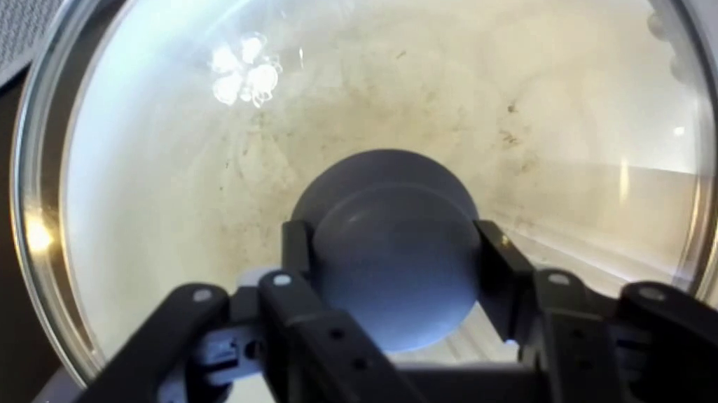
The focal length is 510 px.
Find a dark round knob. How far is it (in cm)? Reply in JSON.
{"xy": [396, 289], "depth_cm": 14.8}
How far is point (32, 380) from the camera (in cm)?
29.7
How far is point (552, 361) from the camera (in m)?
0.09
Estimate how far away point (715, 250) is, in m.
0.20
